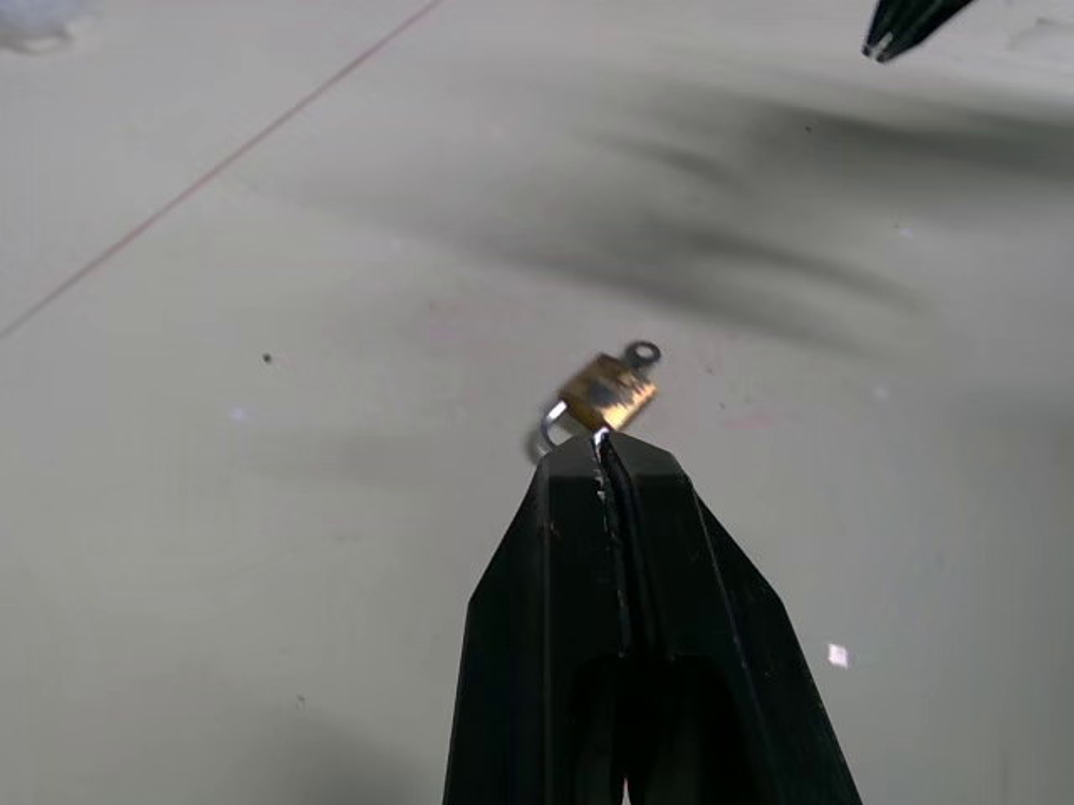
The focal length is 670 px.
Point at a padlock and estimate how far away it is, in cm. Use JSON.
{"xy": [606, 391], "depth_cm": 20.7}
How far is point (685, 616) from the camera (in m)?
0.061
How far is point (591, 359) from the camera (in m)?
0.225
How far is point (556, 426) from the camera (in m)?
0.207
